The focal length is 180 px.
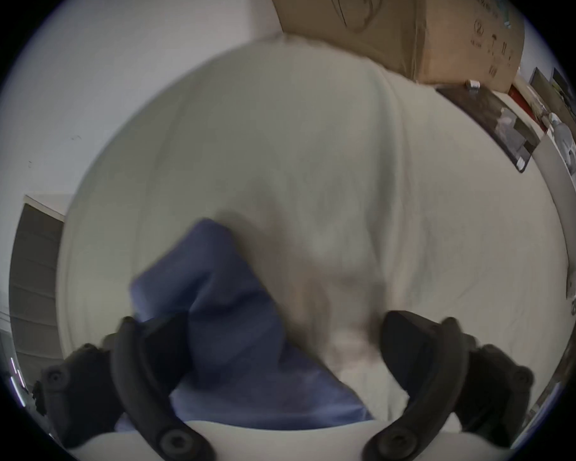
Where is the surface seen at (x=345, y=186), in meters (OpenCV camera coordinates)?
(0.037, -0.028, 0.108)

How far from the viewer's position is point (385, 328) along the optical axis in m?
0.08

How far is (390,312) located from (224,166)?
155 millimetres

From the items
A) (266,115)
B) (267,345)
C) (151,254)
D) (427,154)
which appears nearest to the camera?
(267,345)

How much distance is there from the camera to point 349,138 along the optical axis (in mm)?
121

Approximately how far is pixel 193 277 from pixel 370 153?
0.454 feet

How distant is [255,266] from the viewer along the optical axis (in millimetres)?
103

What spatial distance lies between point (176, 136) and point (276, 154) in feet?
0.52

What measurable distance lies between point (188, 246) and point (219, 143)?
111 millimetres

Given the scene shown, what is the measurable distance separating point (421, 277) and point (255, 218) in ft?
0.35

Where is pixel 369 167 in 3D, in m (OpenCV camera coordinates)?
(0.056, -0.043, 0.109)

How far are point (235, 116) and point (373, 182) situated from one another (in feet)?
0.51

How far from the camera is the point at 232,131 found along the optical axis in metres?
0.15

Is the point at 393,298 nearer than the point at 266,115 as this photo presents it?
Yes

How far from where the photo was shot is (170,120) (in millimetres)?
213

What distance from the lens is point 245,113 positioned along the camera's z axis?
0.529 ft

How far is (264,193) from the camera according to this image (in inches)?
4.71

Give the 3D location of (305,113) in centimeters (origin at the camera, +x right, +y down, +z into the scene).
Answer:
(1.6, -10.7, 14.1)

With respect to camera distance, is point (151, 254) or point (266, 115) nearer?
point (151, 254)

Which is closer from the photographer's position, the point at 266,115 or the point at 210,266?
the point at 210,266

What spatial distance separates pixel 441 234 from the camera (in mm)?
84

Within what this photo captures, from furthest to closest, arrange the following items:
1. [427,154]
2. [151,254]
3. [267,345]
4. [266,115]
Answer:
[266,115]
[151,254]
[427,154]
[267,345]

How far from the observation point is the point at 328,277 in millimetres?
93
